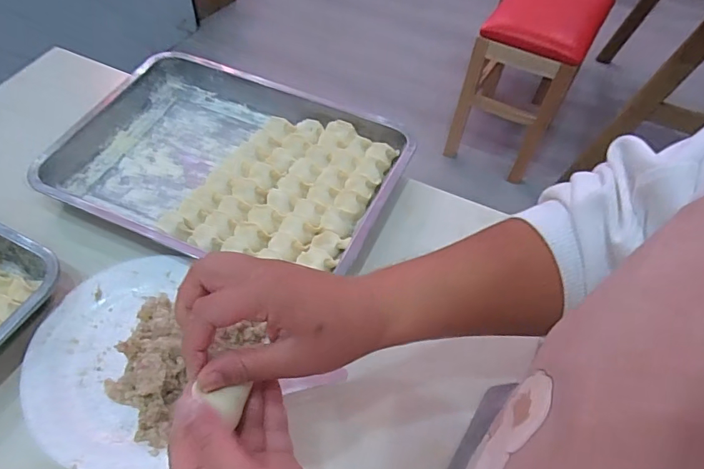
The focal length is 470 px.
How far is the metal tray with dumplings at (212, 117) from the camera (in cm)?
57.6
